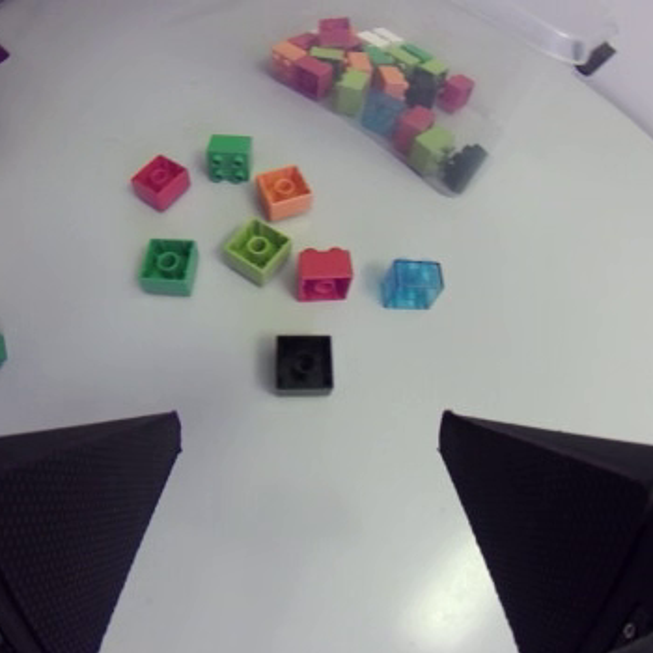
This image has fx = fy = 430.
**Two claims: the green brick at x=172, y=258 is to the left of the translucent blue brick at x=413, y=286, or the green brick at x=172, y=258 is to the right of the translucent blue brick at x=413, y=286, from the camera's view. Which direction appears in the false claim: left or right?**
right

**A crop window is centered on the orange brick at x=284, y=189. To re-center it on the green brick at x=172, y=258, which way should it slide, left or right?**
left

